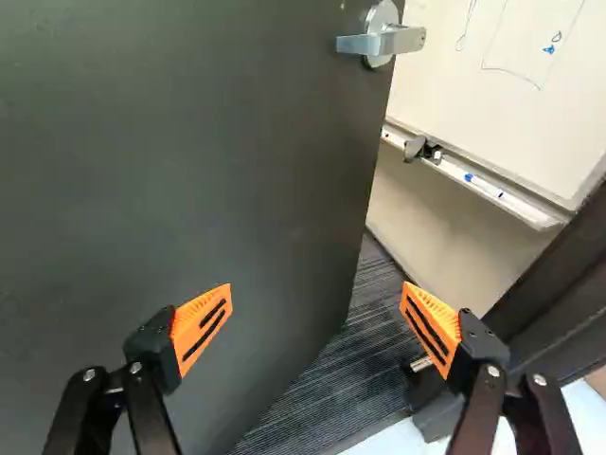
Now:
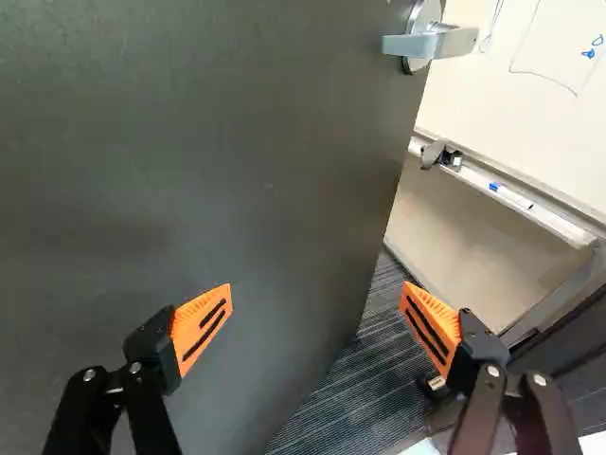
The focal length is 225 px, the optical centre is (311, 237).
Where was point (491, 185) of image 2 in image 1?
[466, 176]
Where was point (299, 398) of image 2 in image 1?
[288, 378]
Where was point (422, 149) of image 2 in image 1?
[405, 143]
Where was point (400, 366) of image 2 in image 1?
[384, 351]
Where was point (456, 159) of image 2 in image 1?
[437, 153]
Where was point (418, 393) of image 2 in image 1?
[402, 376]
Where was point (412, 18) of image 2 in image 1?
[368, 20]
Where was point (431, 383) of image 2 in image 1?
[413, 365]
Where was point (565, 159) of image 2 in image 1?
[530, 149]
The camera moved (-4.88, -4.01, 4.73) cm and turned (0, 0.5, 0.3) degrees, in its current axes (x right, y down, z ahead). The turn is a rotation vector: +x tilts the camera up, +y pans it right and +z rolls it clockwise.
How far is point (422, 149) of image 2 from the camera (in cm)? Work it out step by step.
Same point in image 1: (405, 143)
Lens distortion: small
With the camera's turn undone = (405, 143) rotated by (0, -0.5, -0.3) degrees = (402, 143)
Disparity in x = 402 - 422 = -20 px
Pixels from centre = 402 - 311 = 91 px
Depth = (focal length · move right - pixels from centre · move ahead) / disparity = (225 · (-4.88) - 91 · 4.73) / (-20) = (-1098 - 430.43) / (-20) = -1528.43 / (-20) = 76.4 cm
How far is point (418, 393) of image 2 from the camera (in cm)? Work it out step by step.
Same point in image 1: (402, 376)
Lens distortion: small
With the camera's turn undone = (402, 376) rotated by (0, -0.5, -0.3) degrees = (400, 375)
Disparity in x = 400 - 418 = -18 px
Pixels from centre = 400 - 311 = 89 px
Depth = (focal length · move right - pixels from centre · move ahead) / disparity = (225 · (-4.88) - 89 · 4.73) / (-18) = (-1098 - 420.97) / (-18) = -1518.97 / (-18) = 84.4 cm
